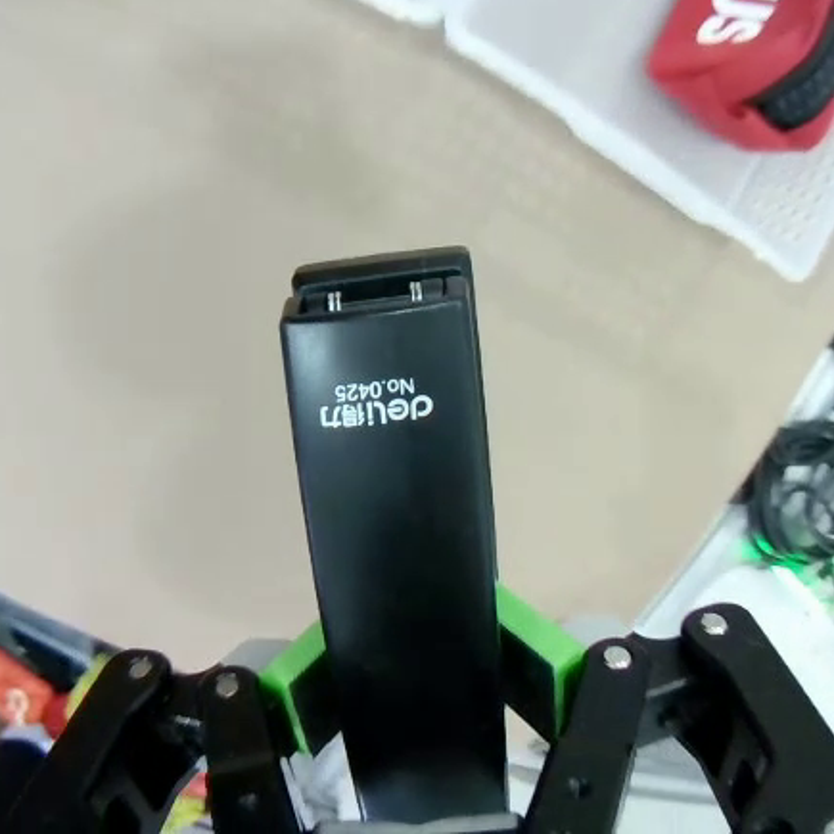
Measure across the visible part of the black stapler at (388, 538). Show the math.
Actual size ≈ 2.9 cm
Edge pixels: (309, 547), (494, 528)
Apparent size = sqrt((494 - 309)^2 + (547 - 528)^2) = 186 px
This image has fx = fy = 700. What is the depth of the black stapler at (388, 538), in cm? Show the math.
Depth = focal length * actual size / apparent size = 700 * 2.9 / 186 = 10.9 cm
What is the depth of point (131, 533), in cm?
40.6
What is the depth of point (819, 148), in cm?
30.5
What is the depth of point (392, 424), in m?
0.100
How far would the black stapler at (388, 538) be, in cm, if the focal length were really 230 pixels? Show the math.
Depth = focal length * actual size / apparent size = 230 * 2.9 / 186 = 3.6 cm
